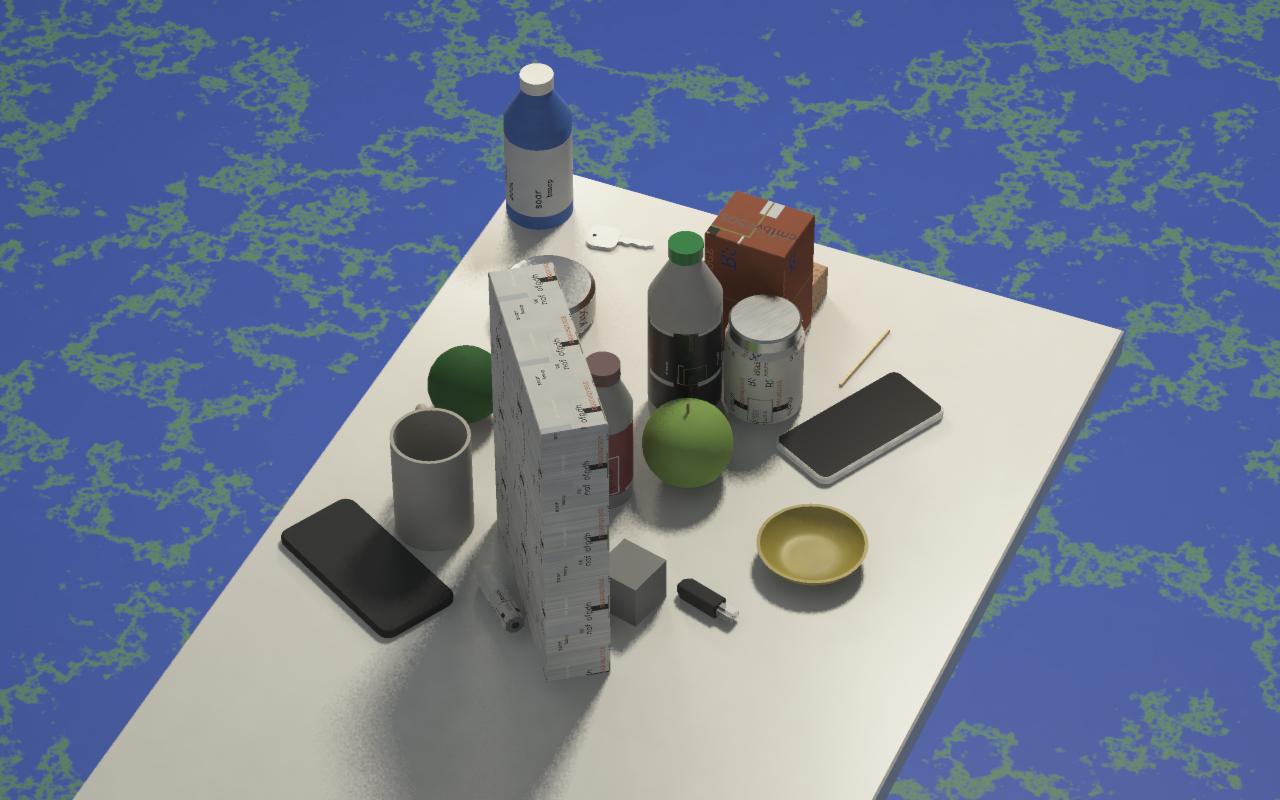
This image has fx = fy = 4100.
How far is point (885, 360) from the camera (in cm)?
357.5
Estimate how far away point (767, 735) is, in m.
3.253
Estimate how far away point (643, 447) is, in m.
3.438
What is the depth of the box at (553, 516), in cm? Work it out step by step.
Real span ≈ 33.5 cm
Opposite edges: (544, 263), (559, 679)
Span in the image = √((559 − 544)² + (679 − 263)²) = 416 px
Depth = focal length × real span ÷ span in the image = 4100 × 33.5 ÷ 416 = 330.2 cm
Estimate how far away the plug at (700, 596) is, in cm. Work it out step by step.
Real span ≈ 5.7 cm
Opposite edges: (678, 583), (735, 618)
Span in the image = √((735 − 678)² + (618 − 583)²) = 67 px
Depth = focal length × real span ÷ span in the image = 4100 × 5.7 ÷ 67 = 348.8 cm
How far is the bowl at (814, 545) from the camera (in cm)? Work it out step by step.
Real span ≈ 9.2 cm
Opposite edges: (756, 545), (867, 545)
Span in the image = 867 − 756 = 111 px
Depth = focal length × real span ÷ span in the image = 4100 × 9.2 ÷ 111 = 339.8 cm
